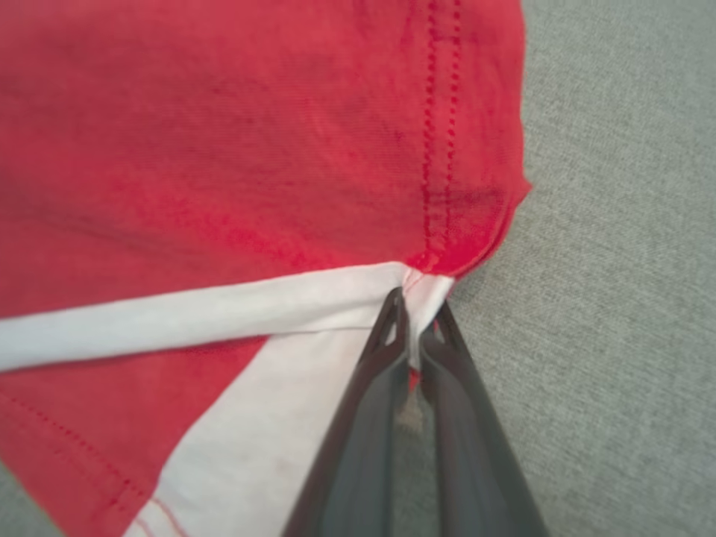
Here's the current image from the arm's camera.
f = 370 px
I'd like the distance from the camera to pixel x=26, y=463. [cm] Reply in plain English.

Roughly 9.5 cm.

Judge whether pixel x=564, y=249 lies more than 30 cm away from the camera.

No

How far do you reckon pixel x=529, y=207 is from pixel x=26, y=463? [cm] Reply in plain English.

Estimated: 15.5 cm.

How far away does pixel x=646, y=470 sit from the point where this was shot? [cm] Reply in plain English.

8.7 cm from the camera.

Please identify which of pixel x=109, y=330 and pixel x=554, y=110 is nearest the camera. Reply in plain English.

I'd say pixel x=109, y=330.

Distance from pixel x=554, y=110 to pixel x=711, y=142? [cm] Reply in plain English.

Roughly 6.6 cm.

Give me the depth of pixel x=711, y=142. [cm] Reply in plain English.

It's about 12.9 cm away.

